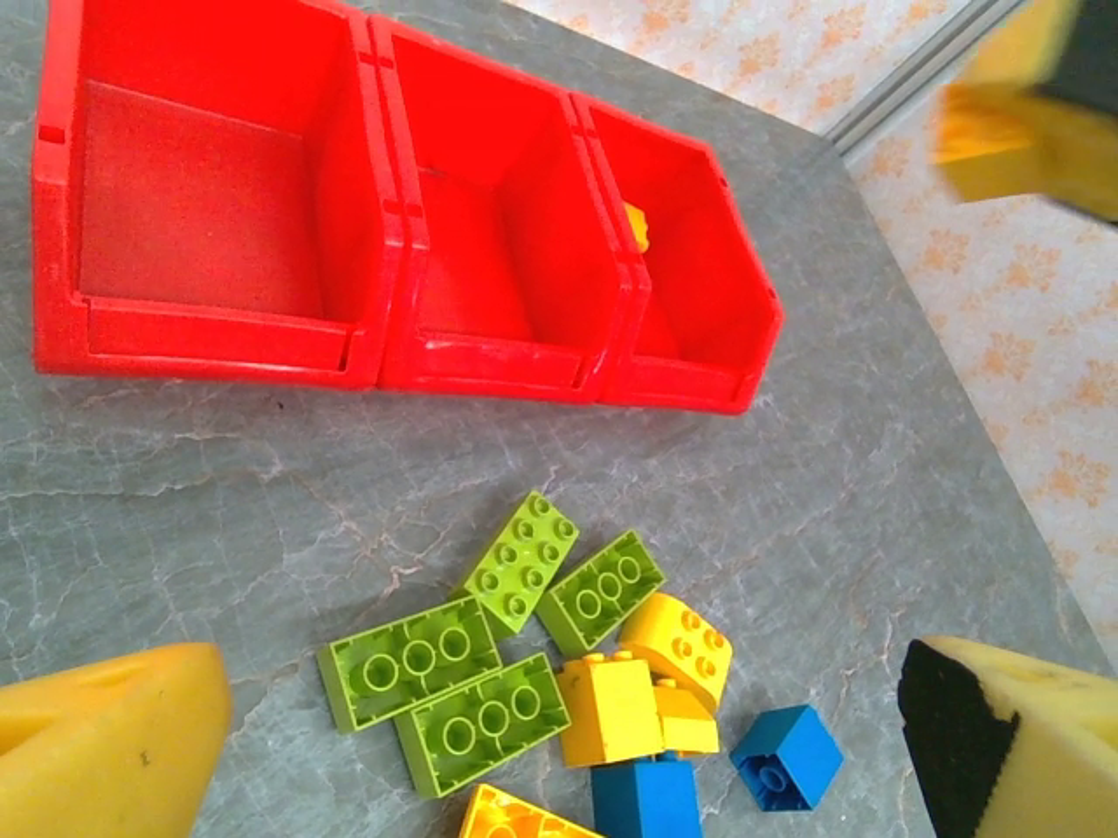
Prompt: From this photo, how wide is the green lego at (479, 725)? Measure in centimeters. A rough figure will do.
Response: 3 cm

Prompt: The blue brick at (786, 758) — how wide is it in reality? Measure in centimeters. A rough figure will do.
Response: 5 cm

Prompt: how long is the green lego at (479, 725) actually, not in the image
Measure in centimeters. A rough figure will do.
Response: 7 cm

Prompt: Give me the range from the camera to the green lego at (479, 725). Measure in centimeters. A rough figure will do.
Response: 26 cm

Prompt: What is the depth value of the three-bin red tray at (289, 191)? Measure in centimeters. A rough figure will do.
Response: 35 cm

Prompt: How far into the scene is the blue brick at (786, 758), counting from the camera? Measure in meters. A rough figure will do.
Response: 0.32 m

